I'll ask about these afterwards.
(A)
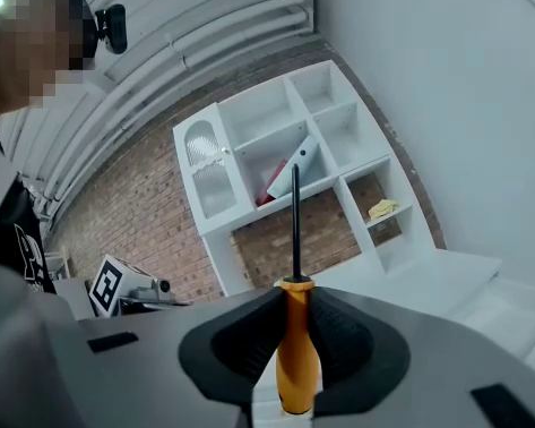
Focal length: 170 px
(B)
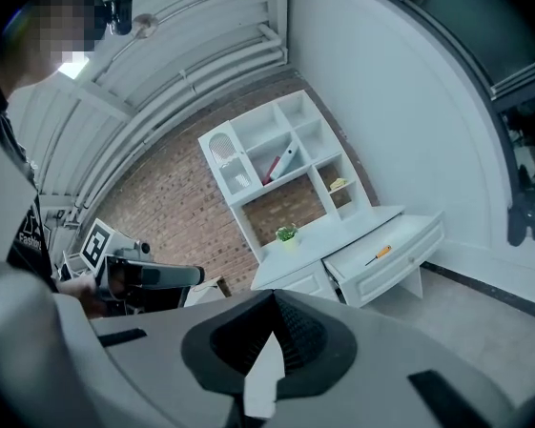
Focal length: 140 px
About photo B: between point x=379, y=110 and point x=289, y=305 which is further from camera point x=379, y=110
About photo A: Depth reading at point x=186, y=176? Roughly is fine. approximately 86 cm
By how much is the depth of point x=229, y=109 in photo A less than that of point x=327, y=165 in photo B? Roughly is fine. 39 cm
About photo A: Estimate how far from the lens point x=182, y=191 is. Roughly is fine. approximately 125 cm
